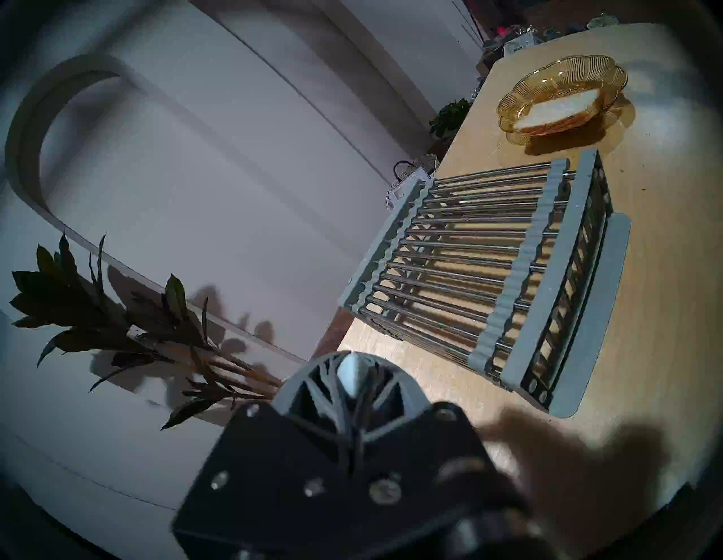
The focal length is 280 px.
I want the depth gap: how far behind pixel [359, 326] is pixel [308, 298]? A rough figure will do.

1.4 meters

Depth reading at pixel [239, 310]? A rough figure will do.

1.6 meters

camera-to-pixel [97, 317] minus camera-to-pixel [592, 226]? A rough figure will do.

0.7 meters

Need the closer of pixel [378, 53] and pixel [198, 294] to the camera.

pixel [198, 294]

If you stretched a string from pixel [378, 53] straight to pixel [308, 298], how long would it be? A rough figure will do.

1.8 meters

